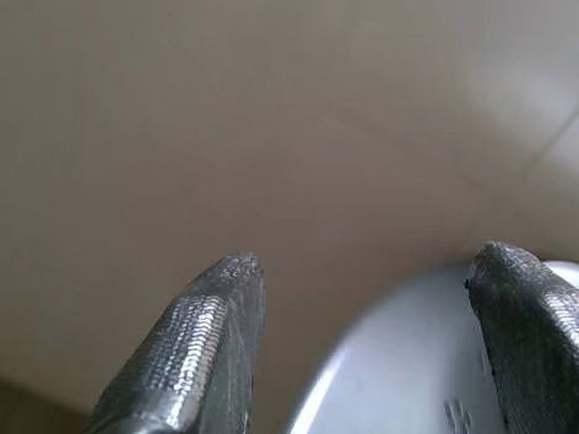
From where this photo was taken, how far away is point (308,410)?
~21 centimeters

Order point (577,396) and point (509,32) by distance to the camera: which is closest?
point (577,396)

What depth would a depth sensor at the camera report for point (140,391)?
~6 centimeters

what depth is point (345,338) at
~25 centimeters

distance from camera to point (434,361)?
~26 centimeters

